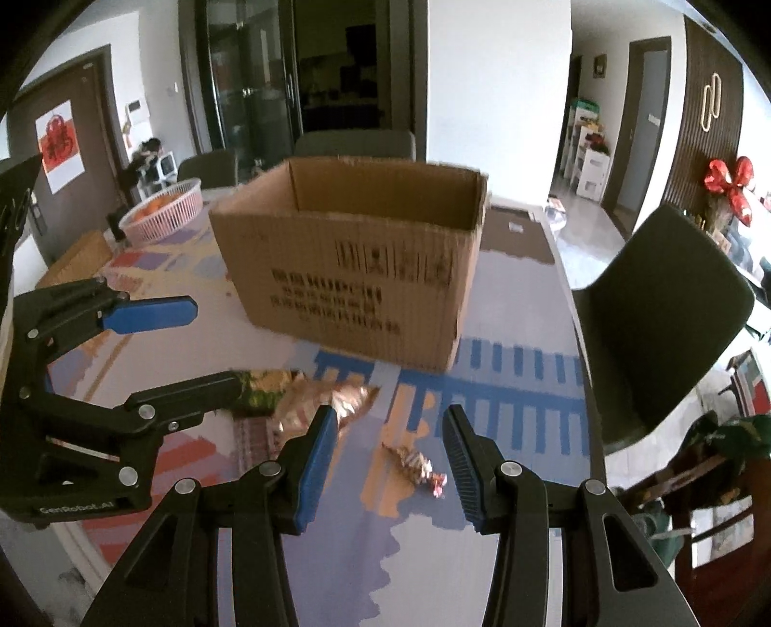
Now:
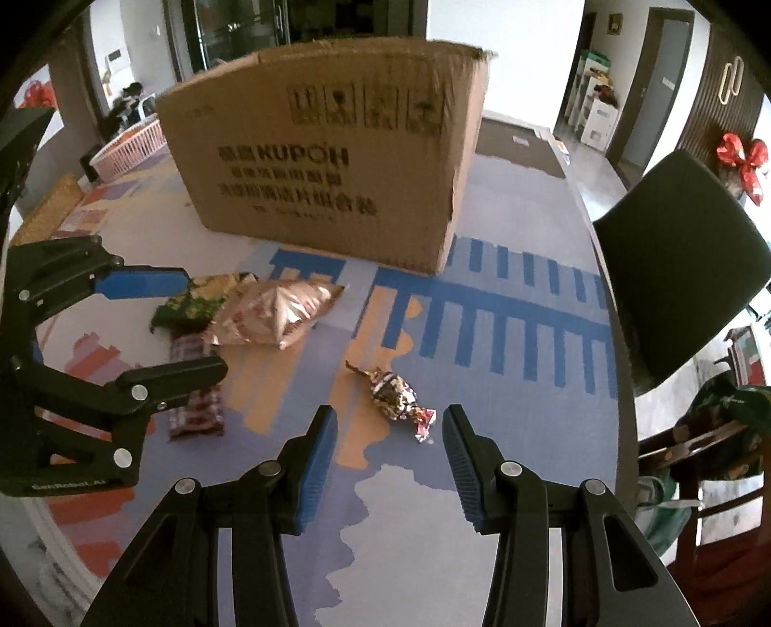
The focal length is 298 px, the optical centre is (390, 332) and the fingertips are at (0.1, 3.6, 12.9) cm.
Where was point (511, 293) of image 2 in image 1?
[504, 383]
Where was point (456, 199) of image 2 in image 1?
[459, 323]
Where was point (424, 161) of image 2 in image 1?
[437, 304]
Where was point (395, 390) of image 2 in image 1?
[418, 462]
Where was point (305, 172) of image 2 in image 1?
[347, 301]
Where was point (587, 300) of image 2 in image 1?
[566, 381]
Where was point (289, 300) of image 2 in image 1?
[341, 401]
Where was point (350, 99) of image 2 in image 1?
[383, 257]
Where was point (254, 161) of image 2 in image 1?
[304, 285]
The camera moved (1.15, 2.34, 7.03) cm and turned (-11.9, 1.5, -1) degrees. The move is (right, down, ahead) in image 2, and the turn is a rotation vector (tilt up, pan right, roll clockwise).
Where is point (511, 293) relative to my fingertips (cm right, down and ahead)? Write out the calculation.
Same point in image 1: (504, 383)
Lens distortion: too large to triangulate
Depth by eye ≈ 20.9 cm
Right of the camera ≈ 9.2 cm
Down from the camera ≈ -2.9 cm
From the fingertips = (right, down, depth) - fingertips = (9.2, -2.9, 20.9) - (0.1, 3.6, 12.9) = (9.1, -6.5, 8.0) cm
Between the fingers? no
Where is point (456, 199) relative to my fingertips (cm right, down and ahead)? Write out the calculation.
Same point in image 1: (459, 323)
Lens distortion: too large to triangulate
Depth by eye ≈ 16.1 cm
Right of the camera ≈ 3.9 cm
Down from the camera ≈ -7.8 cm
From the fingertips = (right, down, depth) - fingertips = (3.9, -7.8, 16.1) - (0.1, 3.6, 12.9) = (3.8, -11.4, 3.2) cm
Between the fingers? no
